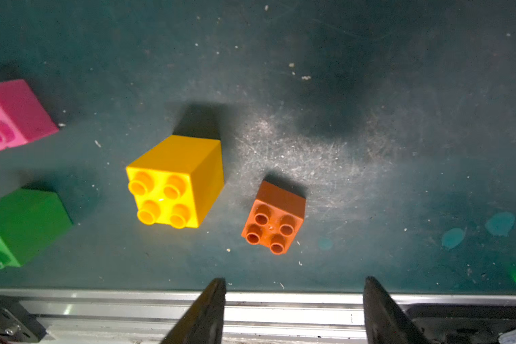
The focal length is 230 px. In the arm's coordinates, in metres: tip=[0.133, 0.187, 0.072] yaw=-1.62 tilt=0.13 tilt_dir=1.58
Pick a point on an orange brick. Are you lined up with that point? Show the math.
Orange brick: at (276, 216)
Where the gripper would land: (297, 218)
Gap right in the picture: about -0.013 m
Gap up in the picture: about 0.000 m
Picture right, in the arm's axes = (cos(yaw), sin(yaw)) = (cos(-1.62), sin(-1.62)) = (-0.049, -0.999)
Picture up, in the arm's axes = (-sin(yaw), cos(yaw)) = (0.999, -0.049)
Move = gap right * picture right + gap up * picture up = -0.013 * (-0.049, -0.999) + 0.000 * (0.999, -0.049) = (0.001, 0.013) m
Goal = tip + move = (0.133, 0.187) + (0.001, 0.013) = (0.134, 0.200) m
Distance to move = sqrt(0.001^2 + 0.013^2) = 0.013 m
Lined up (within 0.02 m)? 0.013 < 0.02, so yes
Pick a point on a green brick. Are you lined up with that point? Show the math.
Green brick: at (33, 228)
Where the gripper would land: (297, 218)
Gap right in the picture: about -0.184 m
Gap up in the picture: about -0.021 m
Picture right, in the arm's axes = (cos(yaw), sin(yaw)) = (cos(-1.62), sin(-1.62)) = (-0.049, -0.999)
Picture up, in the arm's axes = (-sin(yaw), cos(yaw)) = (0.999, -0.049)
Move = gap right * picture right + gap up * picture up = -0.184 * (-0.049, -0.999) + (-0.021) * (0.999, -0.049) = (-0.012, 0.185) m
Goal = tip + move = (0.133, 0.187) + (-0.012, 0.185) = (0.121, 0.372) m
Distance to move = sqrt((-0.012)^2 + 0.185^2) = 0.185 m
Lined up (within 0.02 m)? 0.185 >= 0.02, so no
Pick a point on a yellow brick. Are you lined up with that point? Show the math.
Yellow brick: at (175, 176)
Where the gripper would land: (297, 218)
Gap right in the picture: about -0.057 m
Gap up in the picture: about 0.035 m
Picture right, in the arm's axes = (cos(yaw), sin(yaw)) = (cos(-1.62), sin(-1.62)) = (-0.049, -0.999)
Picture up, in the arm's axes = (-sin(yaw), cos(yaw)) = (0.999, -0.049)
Move = gap right * picture right + gap up * picture up = -0.057 * (-0.049, -0.999) + 0.035 * (0.999, -0.049) = (0.038, 0.055) m
Goal = tip + move = (0.133, 0.187) + (0.038, 0.055) = (0.171, 0.242) m
Distance to move = sqrt(0.038^2 + 0.055^2) = 0.067 m
Lined up (within 0.02 m)? 0.067 >= 0.02, so no
